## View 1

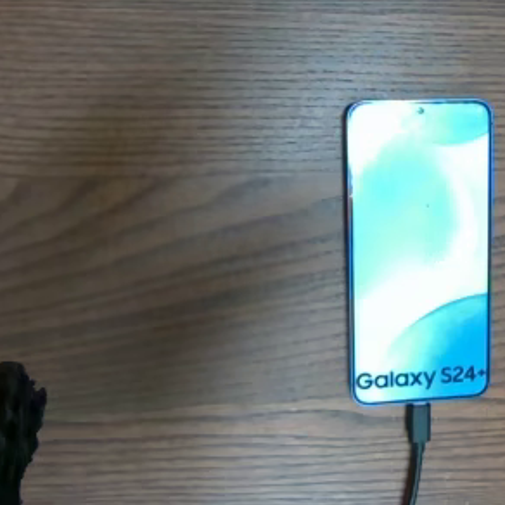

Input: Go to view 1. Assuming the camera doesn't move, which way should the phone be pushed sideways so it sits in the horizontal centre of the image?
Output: Left
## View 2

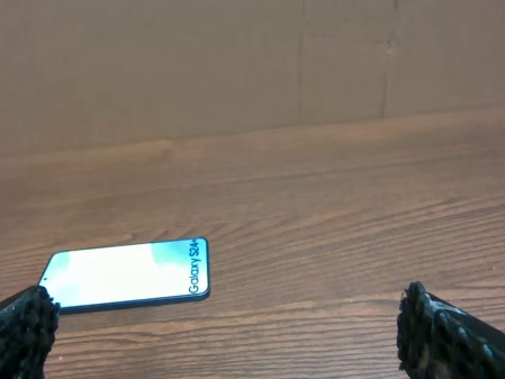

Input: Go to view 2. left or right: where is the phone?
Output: Left
